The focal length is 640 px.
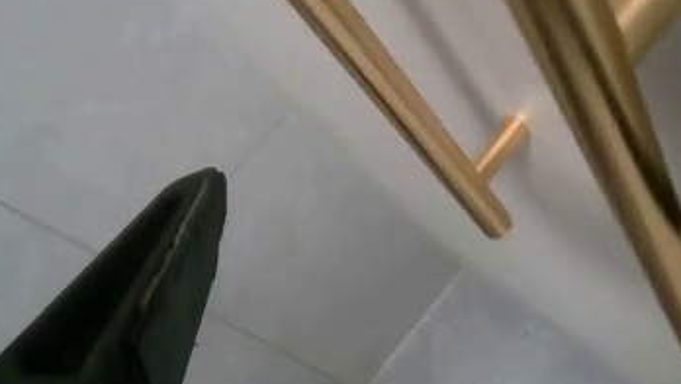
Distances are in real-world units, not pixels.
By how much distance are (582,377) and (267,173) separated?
444 millimetres

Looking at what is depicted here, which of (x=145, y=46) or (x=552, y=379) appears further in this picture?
(x=552, y=379)

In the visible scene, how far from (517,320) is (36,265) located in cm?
55.7

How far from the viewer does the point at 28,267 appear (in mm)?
577

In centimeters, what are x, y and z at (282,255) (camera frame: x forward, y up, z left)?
(71.9, -7.0, 6.1)

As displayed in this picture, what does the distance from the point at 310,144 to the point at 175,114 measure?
142 millimetres

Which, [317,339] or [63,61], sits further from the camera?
[317,339]

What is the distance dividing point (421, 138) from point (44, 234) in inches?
18.43

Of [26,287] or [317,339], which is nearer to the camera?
[26,287]

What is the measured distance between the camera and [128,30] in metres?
0.533

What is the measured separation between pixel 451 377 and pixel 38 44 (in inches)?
24.19

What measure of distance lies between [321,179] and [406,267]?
208 millimetres

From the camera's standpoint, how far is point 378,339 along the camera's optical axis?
873 millimetres

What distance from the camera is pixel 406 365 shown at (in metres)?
0.890

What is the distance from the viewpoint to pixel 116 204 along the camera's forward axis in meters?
0.592

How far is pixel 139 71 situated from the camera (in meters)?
0.552

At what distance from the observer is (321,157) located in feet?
2.238

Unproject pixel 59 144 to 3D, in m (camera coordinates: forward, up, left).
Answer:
(0.544, 0.038, 0.221)

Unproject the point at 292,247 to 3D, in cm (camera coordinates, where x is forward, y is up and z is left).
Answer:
(72.0, -6.2, 5.0)

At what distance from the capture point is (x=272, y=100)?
0.623 meters

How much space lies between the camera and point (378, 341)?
0.875 m
